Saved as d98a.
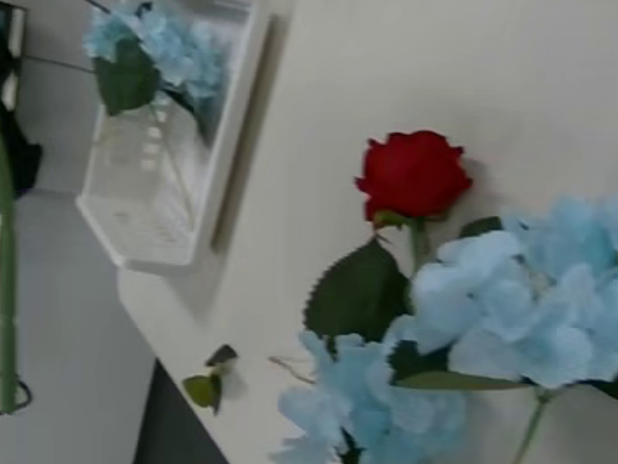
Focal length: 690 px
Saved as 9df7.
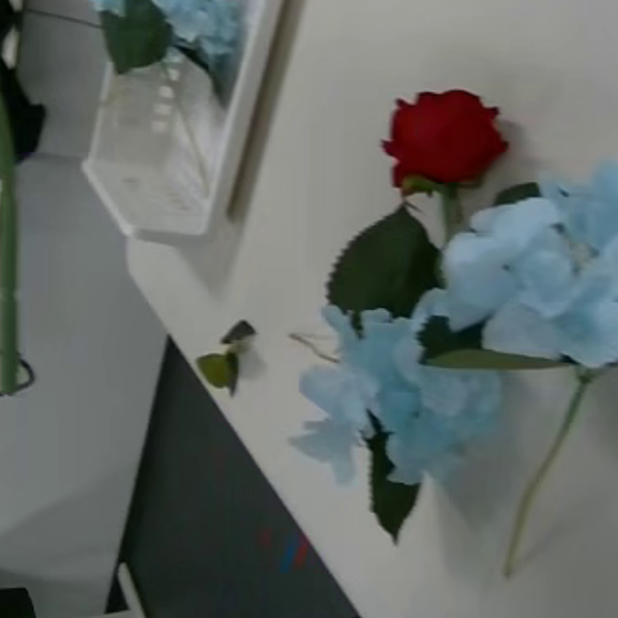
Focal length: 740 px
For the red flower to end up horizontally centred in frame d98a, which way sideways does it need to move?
left
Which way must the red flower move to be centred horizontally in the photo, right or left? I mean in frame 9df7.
left
